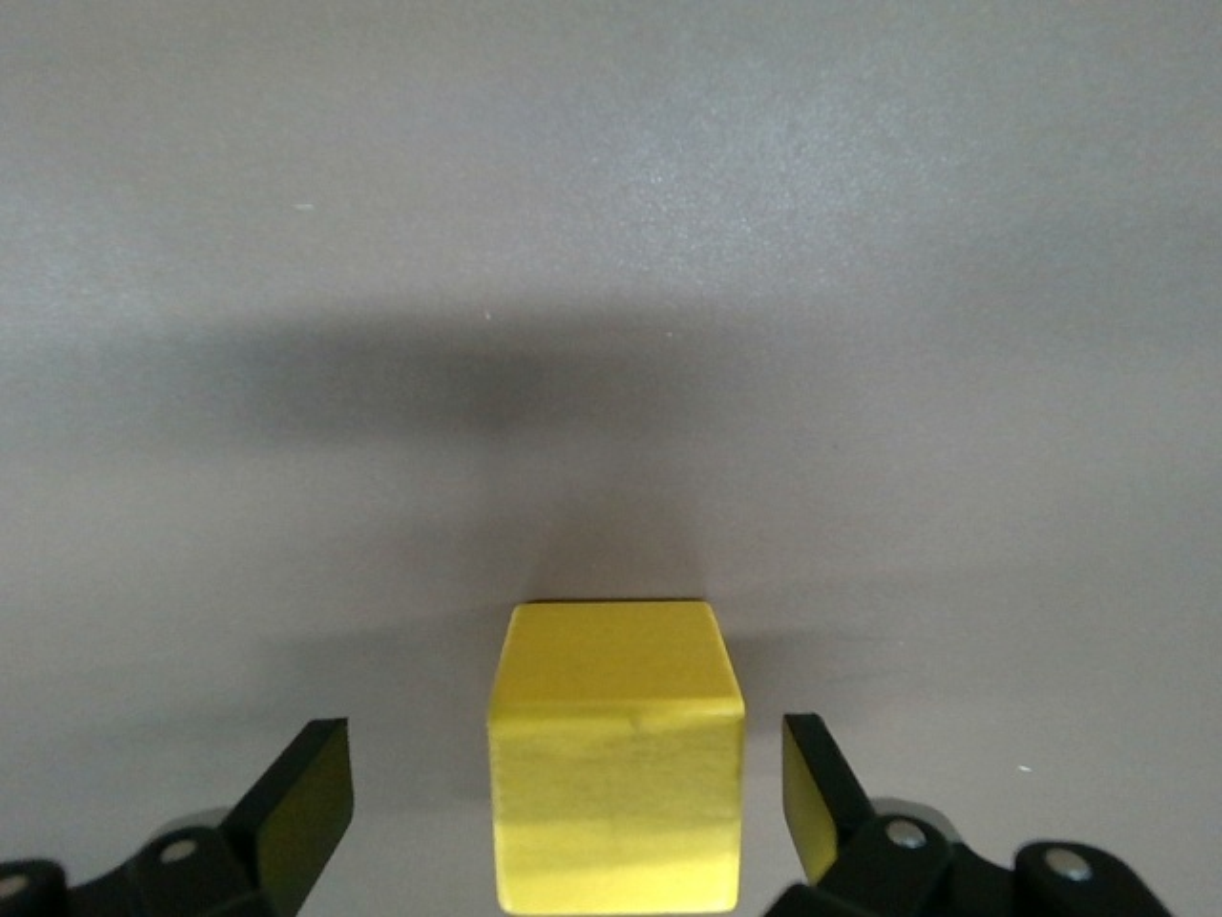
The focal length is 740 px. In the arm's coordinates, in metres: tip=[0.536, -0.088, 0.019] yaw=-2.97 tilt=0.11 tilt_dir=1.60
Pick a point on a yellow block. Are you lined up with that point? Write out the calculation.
Yellow block: at (615, 753)
Where the gripper would land: (566, 730)
Gap right in the image ≈ 0.011 m
Gap up in the image ≈ 0.007 m, after correcting for the viewing angle (in raw pixels, the point is below the landing spot)
Image right, in the arm's axes = (cos(yaw), sin(yaw)) = (cos(-2.97), sin(-2.97)) = (-0.985, -0.171)
Image up, in the arm's axes = (-sin(yaw), cos(yaw)) = (0.171, -0.985)
Move = gap right × image right + gap up × image up = 0.011 × (-0.985, -0.171) + 0.007 × (0.171, -0.985) = (-0.010, -0.009) m
New position = tip + move = (0.536, -0.088) + (-0.010, -0.009) = (0.526, -0.097) m
Distance to move = √((-0.010)² + (-0.009)²) = 0.013 m
Lined up (within 0.02 m)? 0.013 < 0.02, so yes
